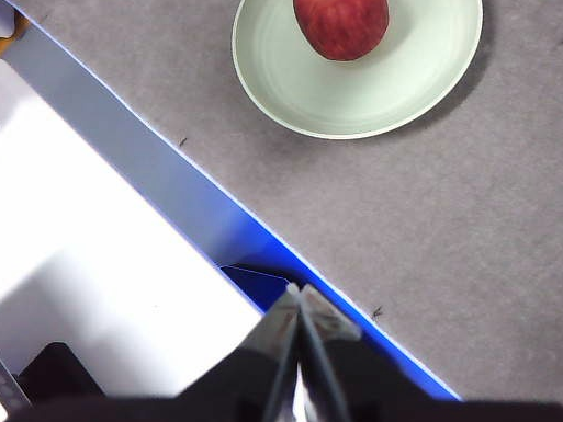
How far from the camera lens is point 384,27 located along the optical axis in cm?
38.7

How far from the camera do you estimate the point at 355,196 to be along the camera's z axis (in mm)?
384

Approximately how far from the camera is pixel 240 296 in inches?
15.12

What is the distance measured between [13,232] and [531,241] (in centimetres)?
42.9

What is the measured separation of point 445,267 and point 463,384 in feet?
0.259

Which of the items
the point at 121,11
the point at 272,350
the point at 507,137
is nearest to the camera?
the point at 272,350

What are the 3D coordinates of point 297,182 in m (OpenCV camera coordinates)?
(0.013, -0.023, 0.400)

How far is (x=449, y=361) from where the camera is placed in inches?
13.24

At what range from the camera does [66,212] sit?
0.446 metres

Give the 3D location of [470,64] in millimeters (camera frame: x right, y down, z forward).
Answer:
(150, -117, 388)

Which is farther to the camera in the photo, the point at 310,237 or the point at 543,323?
the point at 310,237

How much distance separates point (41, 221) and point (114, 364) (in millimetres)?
148

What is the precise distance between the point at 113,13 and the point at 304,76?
0.704ft

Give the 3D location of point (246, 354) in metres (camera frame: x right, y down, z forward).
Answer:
(-0.007, 0.027, 0.094)

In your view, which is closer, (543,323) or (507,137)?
(543,323)

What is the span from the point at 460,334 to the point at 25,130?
42.6 cm

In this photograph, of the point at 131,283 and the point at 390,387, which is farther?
the point at 131,283

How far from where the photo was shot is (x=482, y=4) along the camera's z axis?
1.307ft

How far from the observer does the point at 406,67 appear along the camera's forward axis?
1.298ft

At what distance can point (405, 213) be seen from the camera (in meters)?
0.371

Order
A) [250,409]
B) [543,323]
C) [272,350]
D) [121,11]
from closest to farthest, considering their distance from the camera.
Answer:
1. [250,409]
2. [272,350]
3. [543,323]
4. [121,11]

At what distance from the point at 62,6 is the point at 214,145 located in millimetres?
243

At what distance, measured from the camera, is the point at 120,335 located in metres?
0.401
